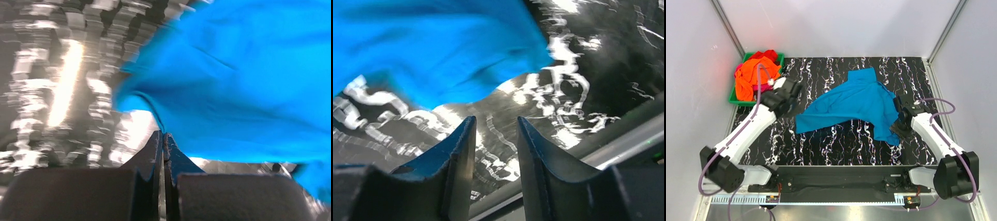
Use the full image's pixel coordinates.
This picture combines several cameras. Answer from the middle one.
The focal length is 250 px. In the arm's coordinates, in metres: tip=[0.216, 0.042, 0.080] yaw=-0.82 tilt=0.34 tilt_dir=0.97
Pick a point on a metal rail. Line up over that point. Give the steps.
Metal rail: pixel (650, 127)
Where the gripper would land: (502, 68)
Gap right in the picture ≈ 0.144 m
Gap up in the picture ≈ -0.064 m
Picture right, in the arm's axes = (cos(yaw), sin(yaw)) = (cos(-0.82), sin(-0.82)) = (0.682, -0.731)
Picture up, in the arm's axes = (-sin(yaw), cos(yaw)) = (0.731, 0.682)
Move = gap right × picture right + gap up × picture up = 0.144 × (0.682, -0.731) + (-0.064) × (0.731, 0.682) = (0.051, -0.149) m
New position = tip + move = (0.216, 0.042) + (0.051, -0.149) = (0.267, -0.107) m
Distance to move = √(0.051² + (-0.149)²) = 0.157 m
Lined up already (within 0.02 m)? 0.157 ≥ 0.02, so no
